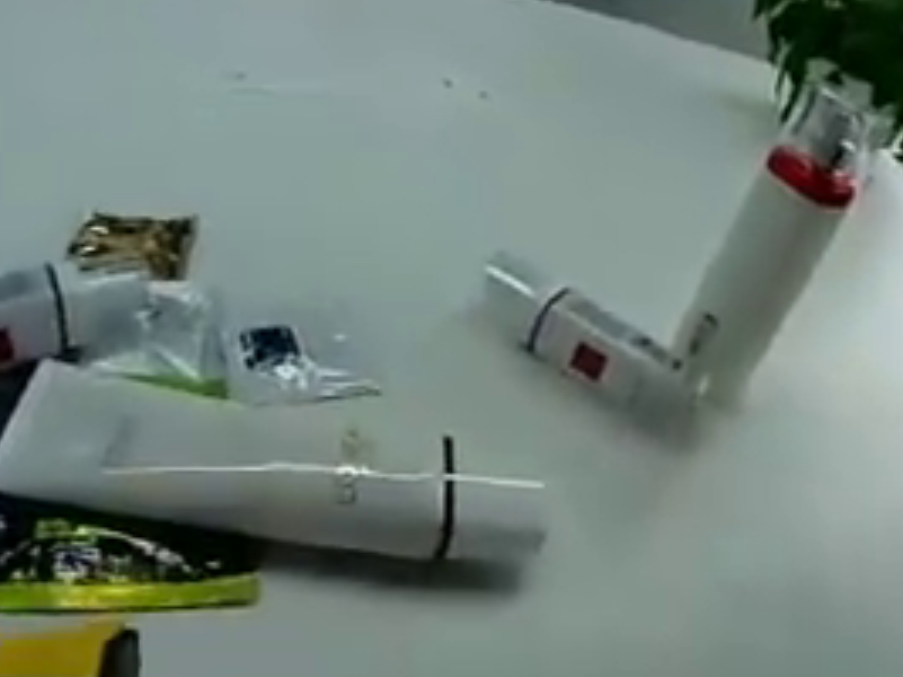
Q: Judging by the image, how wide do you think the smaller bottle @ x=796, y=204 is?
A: Approx. 1.7 in.
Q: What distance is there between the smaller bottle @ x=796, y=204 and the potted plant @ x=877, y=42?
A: Approx. 28.4 in.
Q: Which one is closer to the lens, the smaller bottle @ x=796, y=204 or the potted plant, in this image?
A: The smaller bottle.
